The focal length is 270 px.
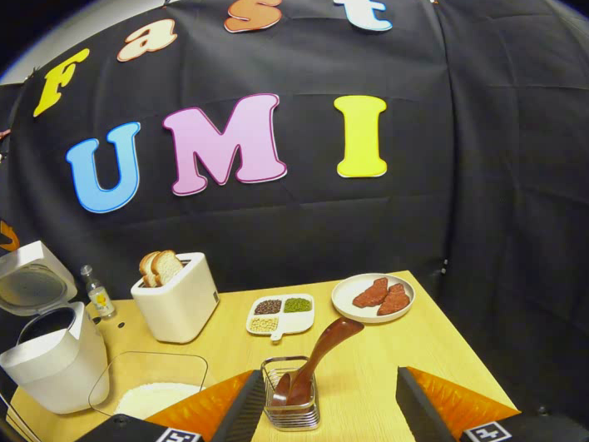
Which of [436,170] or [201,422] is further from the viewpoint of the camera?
[436,170]

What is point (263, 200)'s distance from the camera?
0.79m

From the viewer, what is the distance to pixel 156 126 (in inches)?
27.83

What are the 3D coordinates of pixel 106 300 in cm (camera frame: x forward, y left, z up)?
(63.4, 59.8, -24.5)

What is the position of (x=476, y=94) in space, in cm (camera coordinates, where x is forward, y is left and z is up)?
(62.5, -56.2, 50.7)

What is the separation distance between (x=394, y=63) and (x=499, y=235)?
0.72 meters

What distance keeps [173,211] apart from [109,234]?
11.07 inches

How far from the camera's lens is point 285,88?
0.71m

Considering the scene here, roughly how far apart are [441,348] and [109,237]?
40.33 inches

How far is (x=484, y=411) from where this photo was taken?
0.06 m

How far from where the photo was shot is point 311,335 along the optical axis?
0.50 metres

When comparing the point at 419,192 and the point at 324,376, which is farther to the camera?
the point at 419,192

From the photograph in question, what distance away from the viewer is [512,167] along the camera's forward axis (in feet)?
1.83

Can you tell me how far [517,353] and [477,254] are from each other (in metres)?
0.41

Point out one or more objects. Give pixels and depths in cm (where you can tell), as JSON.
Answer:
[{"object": "rice cooker", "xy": [51, 350]}, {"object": "wooden spoon", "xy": [318, 355], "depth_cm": 27.5}, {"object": "chopstick holder", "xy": [290, 395], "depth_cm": 26.0}]

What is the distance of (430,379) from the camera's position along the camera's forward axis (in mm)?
97

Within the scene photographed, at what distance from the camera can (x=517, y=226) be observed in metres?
0.56

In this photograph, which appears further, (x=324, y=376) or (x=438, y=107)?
(x=438, y=107)
